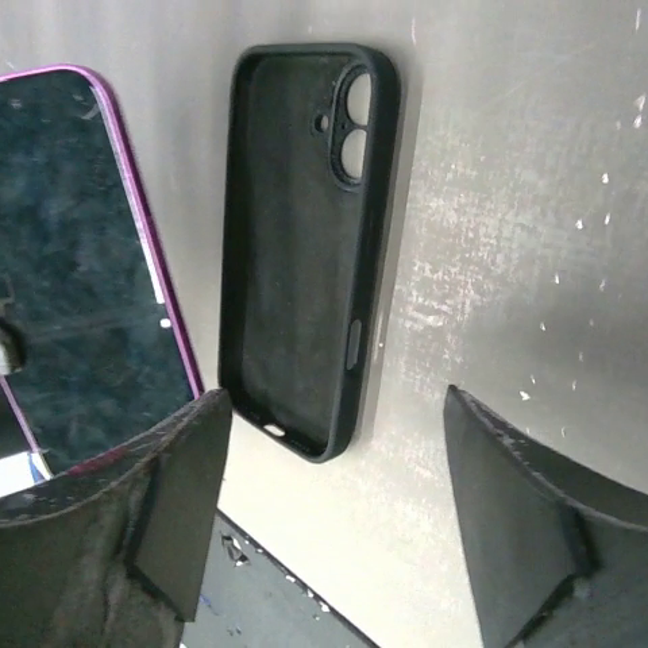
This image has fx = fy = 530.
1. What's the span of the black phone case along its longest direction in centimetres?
15.4
